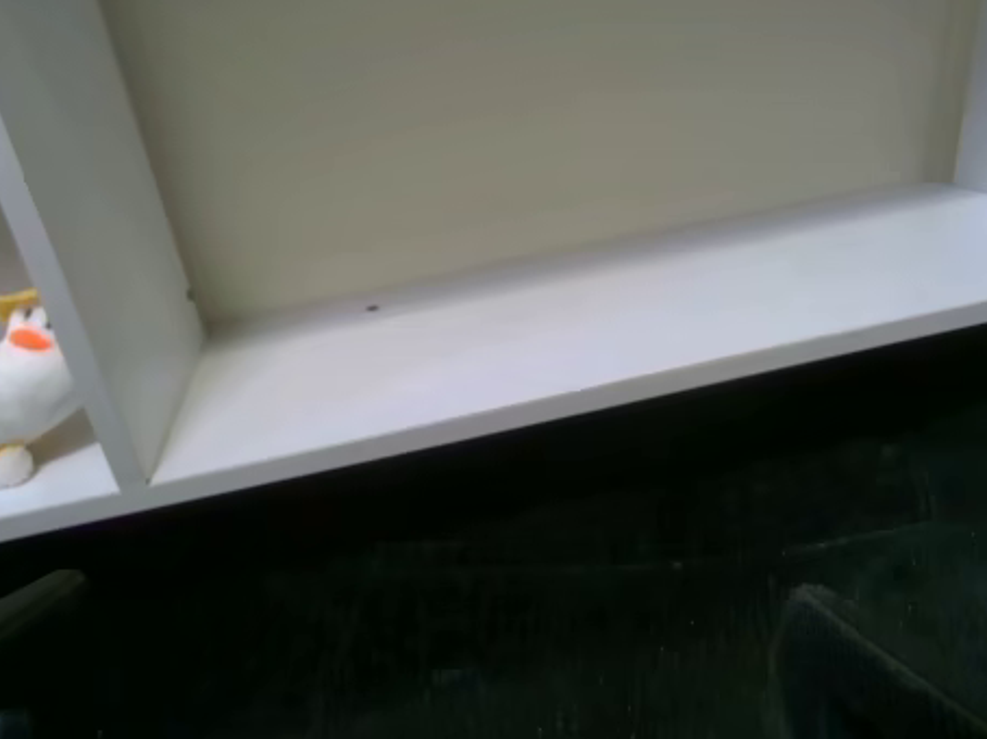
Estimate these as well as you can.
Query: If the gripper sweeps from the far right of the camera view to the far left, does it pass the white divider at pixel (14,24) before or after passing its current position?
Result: after
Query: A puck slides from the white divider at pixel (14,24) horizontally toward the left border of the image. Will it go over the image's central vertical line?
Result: no
